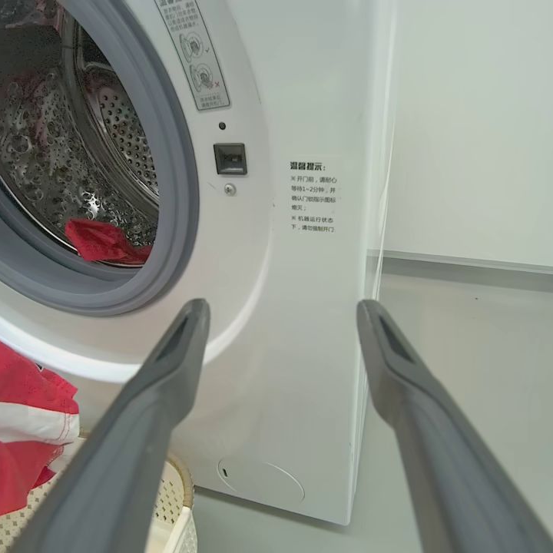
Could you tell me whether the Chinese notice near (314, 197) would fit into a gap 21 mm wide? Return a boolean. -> false
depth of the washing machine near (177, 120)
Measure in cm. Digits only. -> 24.2
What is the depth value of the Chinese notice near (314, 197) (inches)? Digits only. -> 8.8
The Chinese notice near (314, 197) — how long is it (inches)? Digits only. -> 1.9
